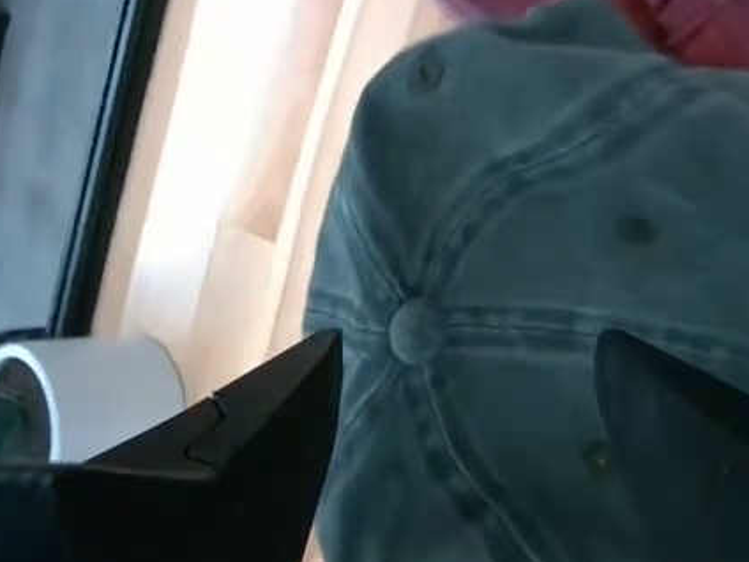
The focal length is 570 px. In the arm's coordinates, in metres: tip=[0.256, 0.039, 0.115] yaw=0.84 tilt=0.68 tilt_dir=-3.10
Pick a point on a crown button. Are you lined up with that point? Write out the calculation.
Crown button: at (414, 329)
Going straight down, the gripper lands at: (545, 352)
Gap right in the image ≈ -0.024 m
Gap up in the image ≈ 0.006 m
Image right, in the arm's axes = (cos(yaw), sin(yaw)) = (cos(0.84), sin(0.84)) = (0.667, 0.745)
Image up, in the arm's axes = (-sin(yaw), cos(yaw)) = (-0.745, 0.667)
Move = gap right × image right + gap up × image up = -0.024 × (0.667, 0.745) + 0.006 × (-0.745, 0.667) = (-0.020, -0.014) m
New position = tip + move = (0.256, 0.039) + (-0.020, -0.014) = (0.236, 0.025) m
Length of the move = √((-0.020)² + (-0.014)²) = 0.024 m
Lined up (within 0.02 m)? 0.024 ≥ 0.02, so no
